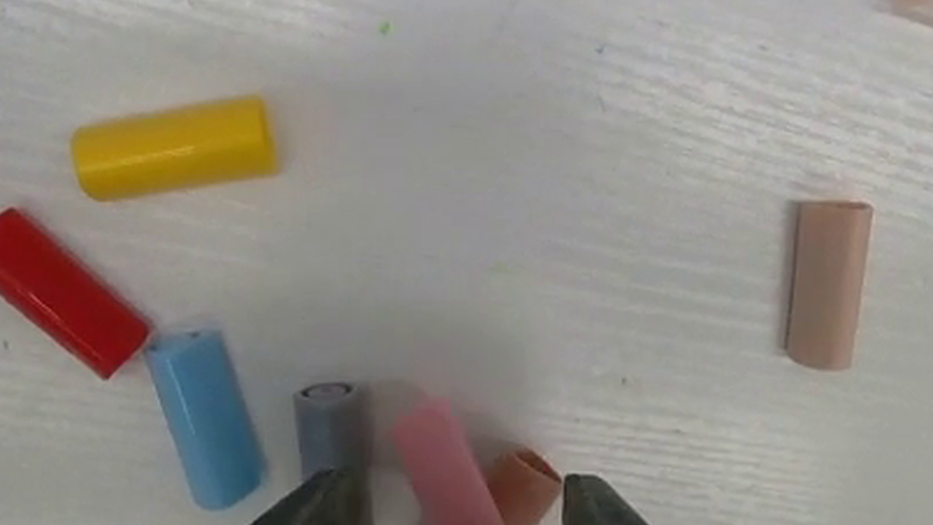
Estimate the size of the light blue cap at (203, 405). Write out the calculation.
Actual size ≈ 3.2 cm
Opposite edges: (179, 335), (236, 502)
Size in pixels = √((236 - 179)² + (502 - 335)²) = 176 px
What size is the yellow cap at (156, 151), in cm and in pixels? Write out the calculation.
Actual size ≈ 3.1 cm
Opposite edges: (76, 165), (270, 133)
Size in pixels = √((270 - 76)² + (165 - 133)²) = 197 px
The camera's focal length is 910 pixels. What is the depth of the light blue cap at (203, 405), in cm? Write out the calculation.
Depth = focal length · actual size / size in pixels = 910 · 3.2 / 176 = 16.5 cm
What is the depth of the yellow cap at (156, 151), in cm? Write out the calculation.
Depth = focal length · actual size / size in pixels = 910 · 3.1 / 197 = 14.3 cm
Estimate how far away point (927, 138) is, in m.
0.167
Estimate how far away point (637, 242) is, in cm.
16.7
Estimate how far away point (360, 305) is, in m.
0.164
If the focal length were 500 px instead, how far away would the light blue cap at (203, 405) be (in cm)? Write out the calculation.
Depth = focal length · actual size / size in pixels = 500 · 3.2 / 176 = 9.1 cm
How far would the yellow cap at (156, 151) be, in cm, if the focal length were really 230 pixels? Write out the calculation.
Depth = focal length · actual size / size in pixels = 230 · 3.1 / 197 = 3.6 cm
